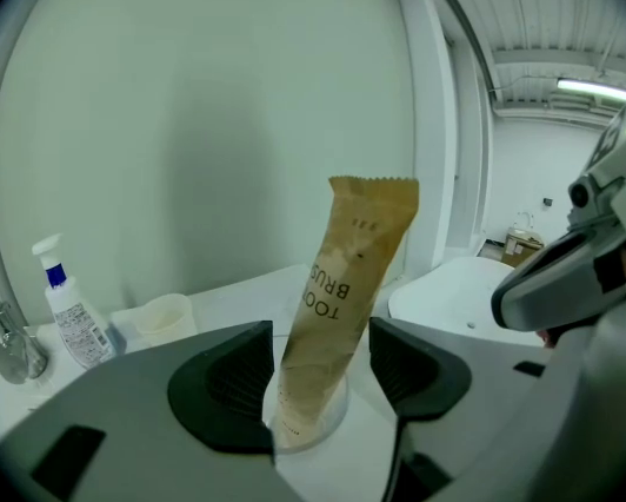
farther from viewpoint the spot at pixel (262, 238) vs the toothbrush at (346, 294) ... The spot at pixel (262, 238)
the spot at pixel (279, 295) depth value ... 28.6 centimeters
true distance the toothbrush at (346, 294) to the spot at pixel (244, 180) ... 38.7 centimeters
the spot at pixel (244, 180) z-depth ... 37.2 centimeters
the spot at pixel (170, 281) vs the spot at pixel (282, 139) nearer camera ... The spot at pixel (170, 281)
